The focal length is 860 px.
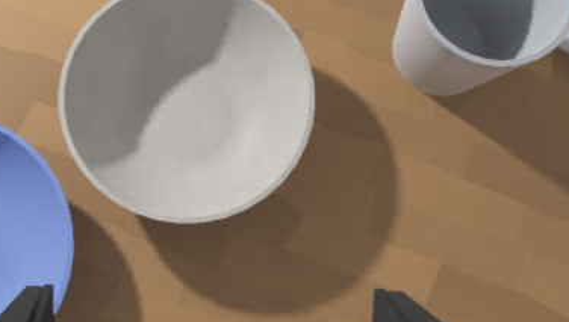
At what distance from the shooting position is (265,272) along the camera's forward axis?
0.485 metres

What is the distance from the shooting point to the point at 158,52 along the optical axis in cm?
49.6

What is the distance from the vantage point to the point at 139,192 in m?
0.464

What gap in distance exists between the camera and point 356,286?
19.30 inches

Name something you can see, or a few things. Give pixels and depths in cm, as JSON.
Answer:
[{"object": "bowl", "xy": [186, 100], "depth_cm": 49.6}, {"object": "cup", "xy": [483, 3], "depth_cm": 50.9}]

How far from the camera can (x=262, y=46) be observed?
1.602ft

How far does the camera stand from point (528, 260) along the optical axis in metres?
0.505

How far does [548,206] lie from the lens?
51.3 centimetres

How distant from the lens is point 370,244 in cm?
49.6
